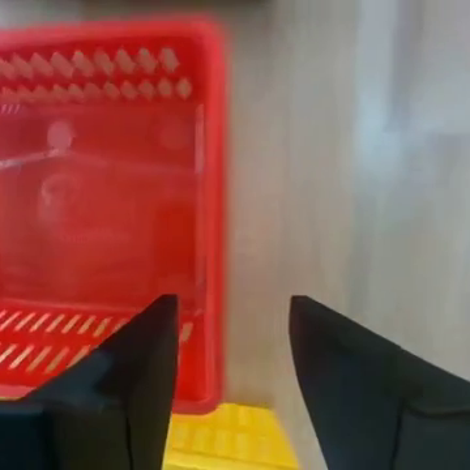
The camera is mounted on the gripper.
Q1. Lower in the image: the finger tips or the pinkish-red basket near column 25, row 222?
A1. The finger tips are lower in the image.

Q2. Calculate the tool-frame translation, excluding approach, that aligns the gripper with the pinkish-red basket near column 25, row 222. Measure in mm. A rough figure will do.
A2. The gripper should go 114 millimeters to the left and 21 millimeters down.

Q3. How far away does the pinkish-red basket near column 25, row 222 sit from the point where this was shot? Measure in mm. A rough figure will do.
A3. It's about 254 millimeters away.

